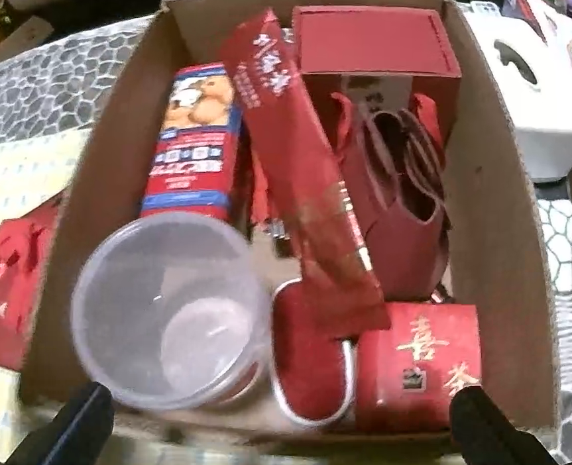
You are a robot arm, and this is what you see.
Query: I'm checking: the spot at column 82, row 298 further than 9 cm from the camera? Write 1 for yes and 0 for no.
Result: 1
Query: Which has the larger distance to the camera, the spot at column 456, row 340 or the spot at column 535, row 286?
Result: spot at column 456, row 340
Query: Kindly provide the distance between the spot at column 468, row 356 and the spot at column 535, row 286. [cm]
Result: 6.8
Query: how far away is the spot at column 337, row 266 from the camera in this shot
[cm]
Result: 24.7
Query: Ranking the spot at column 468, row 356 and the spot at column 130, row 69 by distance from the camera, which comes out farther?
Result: spot at column 130, row 69
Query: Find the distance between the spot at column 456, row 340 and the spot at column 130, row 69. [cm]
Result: 29.2
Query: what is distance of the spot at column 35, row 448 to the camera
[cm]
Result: 6.8
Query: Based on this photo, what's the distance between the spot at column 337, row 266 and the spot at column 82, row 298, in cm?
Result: 15.2
